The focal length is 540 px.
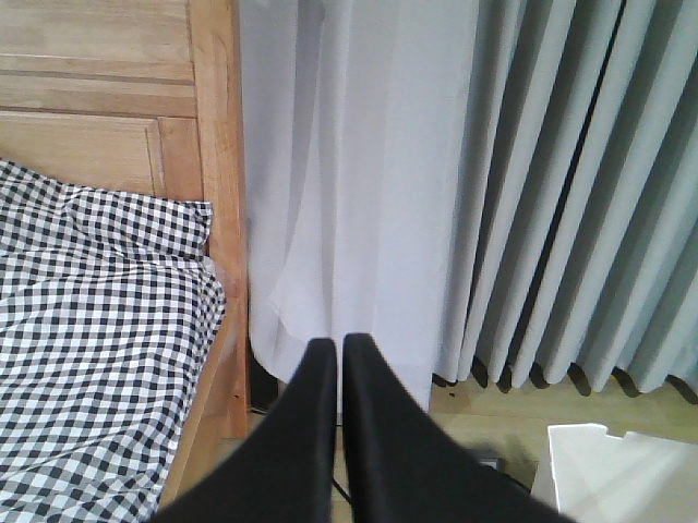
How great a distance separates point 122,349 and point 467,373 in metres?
0.940

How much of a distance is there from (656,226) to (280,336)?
844 millimetres

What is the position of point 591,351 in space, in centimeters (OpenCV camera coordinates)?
(65.4, 29.2, 141.4)

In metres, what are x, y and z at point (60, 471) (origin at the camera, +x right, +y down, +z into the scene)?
(-0.275, 0.230, 0.540)

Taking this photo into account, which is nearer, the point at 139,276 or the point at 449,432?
the point at 139,276

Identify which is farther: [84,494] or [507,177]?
[507,177]

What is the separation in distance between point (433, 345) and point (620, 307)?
1.636 ft

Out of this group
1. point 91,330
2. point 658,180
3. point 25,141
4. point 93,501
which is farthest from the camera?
point 658,180

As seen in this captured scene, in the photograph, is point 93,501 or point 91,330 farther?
point 91,330

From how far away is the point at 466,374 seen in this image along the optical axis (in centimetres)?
139.9

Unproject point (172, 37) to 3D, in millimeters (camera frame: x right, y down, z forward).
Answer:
(-252, -307, 831)

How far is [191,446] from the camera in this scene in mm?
738

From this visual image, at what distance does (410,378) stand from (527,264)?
1.217 feet

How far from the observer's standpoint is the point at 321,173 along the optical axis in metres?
1.016

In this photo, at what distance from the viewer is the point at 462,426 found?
52.24 inches

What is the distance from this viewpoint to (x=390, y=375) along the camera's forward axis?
9.9 cm

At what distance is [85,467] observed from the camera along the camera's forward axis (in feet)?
1.807

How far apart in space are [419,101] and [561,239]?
47.2 centimetres

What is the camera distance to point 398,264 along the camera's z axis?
1091mm

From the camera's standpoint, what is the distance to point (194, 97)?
0.869 meters

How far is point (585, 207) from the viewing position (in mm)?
1234

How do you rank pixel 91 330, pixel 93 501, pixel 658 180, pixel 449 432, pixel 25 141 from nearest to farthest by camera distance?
pixel 93 501
pixel 91 330
pixel 25 141
pixel 658 180
pixel 449 432

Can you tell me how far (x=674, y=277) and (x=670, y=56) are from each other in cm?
54.6
